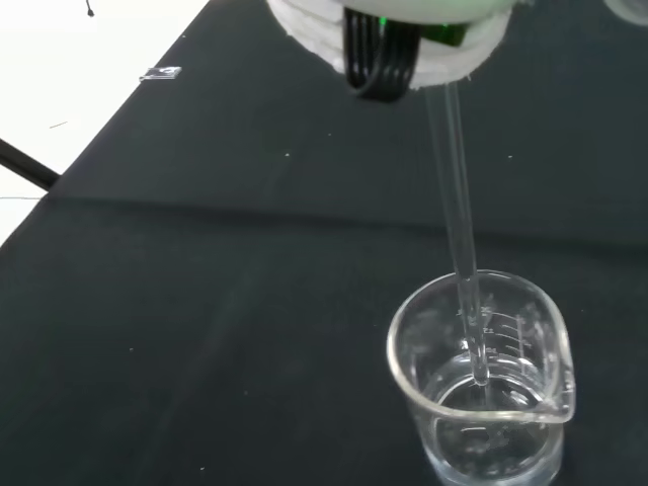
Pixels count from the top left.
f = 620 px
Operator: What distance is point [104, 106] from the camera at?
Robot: 225.5 centimeters.
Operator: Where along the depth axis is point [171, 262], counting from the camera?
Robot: 46.0 centimeters.
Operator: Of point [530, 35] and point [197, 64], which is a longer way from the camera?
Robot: Point [197, 64].
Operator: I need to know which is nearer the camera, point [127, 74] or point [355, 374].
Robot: Point [355, 374].
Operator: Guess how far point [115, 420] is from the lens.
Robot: 37.9 centimeters.
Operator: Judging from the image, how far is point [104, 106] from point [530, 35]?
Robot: 200.8 centimeters.
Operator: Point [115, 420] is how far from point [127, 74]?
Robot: 221.6 centimeters.
